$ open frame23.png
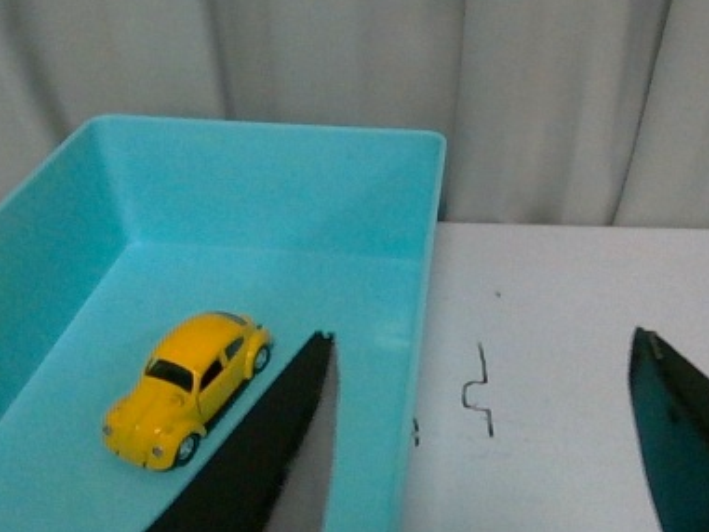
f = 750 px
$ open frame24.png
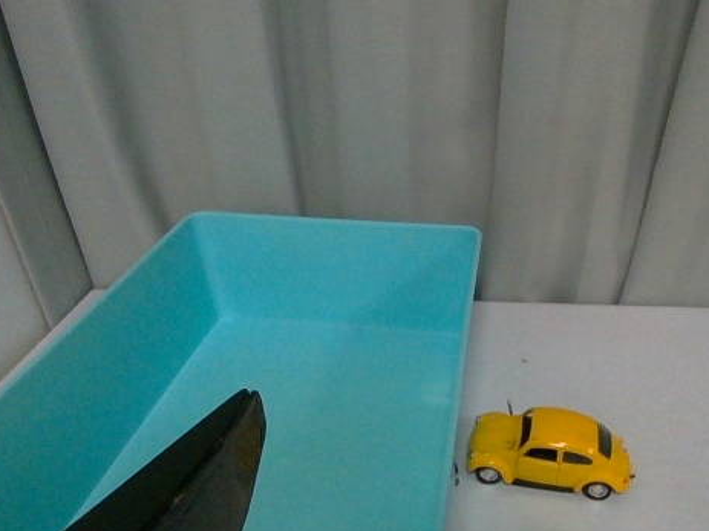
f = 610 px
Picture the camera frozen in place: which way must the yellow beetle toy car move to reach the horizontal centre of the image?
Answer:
Left.
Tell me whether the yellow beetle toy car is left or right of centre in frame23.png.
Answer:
Left.
